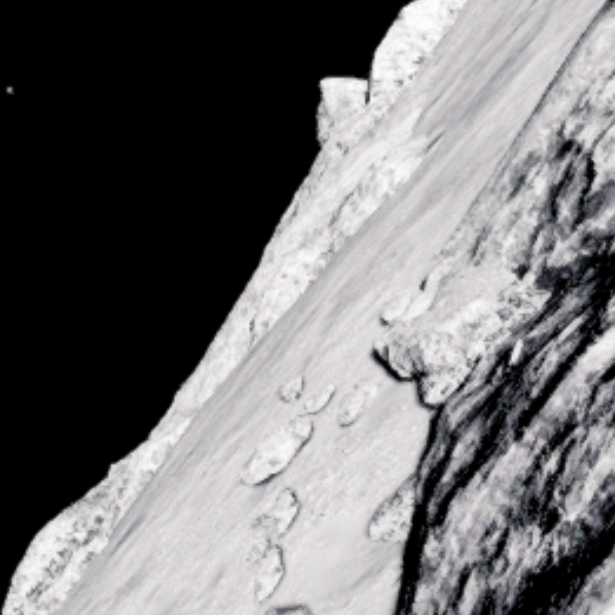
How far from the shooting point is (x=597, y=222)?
25.0 ft

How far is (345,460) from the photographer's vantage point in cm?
920

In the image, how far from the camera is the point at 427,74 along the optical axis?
2451cm

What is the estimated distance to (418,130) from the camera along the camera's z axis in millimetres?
18868

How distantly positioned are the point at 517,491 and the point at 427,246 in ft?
25.9

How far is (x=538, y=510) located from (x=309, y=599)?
4019mm

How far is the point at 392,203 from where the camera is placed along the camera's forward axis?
51.2ft

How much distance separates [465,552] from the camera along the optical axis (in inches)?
195

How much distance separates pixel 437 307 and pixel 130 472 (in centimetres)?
1335

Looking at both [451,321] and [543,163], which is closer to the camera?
[451,321]

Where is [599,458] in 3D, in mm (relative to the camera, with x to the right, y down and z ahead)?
(1443, 794, 4026)

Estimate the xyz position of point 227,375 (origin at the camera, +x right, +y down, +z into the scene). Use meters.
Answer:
(-2.08, 1.78, 18.85)

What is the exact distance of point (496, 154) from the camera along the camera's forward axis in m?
12.9

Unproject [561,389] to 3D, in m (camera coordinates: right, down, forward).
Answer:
(1.51, 0.54, 4.90)

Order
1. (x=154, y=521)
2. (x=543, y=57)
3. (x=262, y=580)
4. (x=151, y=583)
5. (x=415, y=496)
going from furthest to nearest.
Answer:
(x=543, y=57), (x=154, y=521), (x=151, y=583), (x=262, y=580), (x=415, y=496)

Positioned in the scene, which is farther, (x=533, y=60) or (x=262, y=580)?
(x=533, y=60)

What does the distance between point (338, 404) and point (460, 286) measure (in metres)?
2.36

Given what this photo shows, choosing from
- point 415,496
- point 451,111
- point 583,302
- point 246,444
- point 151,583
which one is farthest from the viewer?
point 451,111

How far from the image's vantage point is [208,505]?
11.6 meters

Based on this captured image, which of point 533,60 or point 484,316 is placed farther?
point 533,60

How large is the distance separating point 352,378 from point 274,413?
1881mm

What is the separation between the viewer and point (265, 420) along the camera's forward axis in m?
12.2

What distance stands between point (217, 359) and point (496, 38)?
32.3 ft
